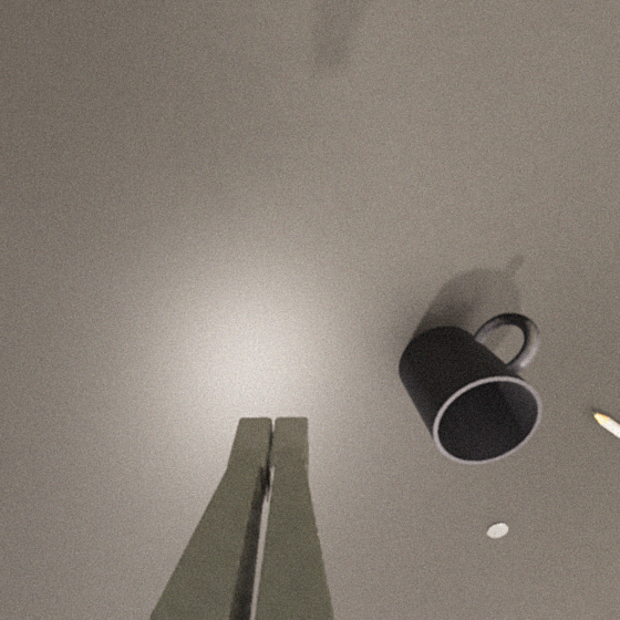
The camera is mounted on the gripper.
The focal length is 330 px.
remaining end effector advance to the mug at pixel (483, 407) in centimetres?
Answer:
15 cm along the approach axis.
remaining end effector advance to pixel (425, 437) in centimetres?
Answer:
19 cm along the approach axis.
remaining end effector advance to pixel (283, 30) in centimetres?
Answer:
18 cm along the approach axis.
remaining end effector advance to pixel (372, 275) in centimetres?
Answer:
19 cm along the approach axis.
In the left-right direction, how far is the mug at pixel (483, 407) from the fingers in centimetres?
Answer:
Around 16 cm right.
wrist cam says up or down from the gripper axis for pixel (425, 437)?
Answer:
Camera frame says down.
Up or down from the gripper's aim in the wrist cam: how far to pixel (283, 30) in centimetres?
Answer:
Target offset 15 cm up.
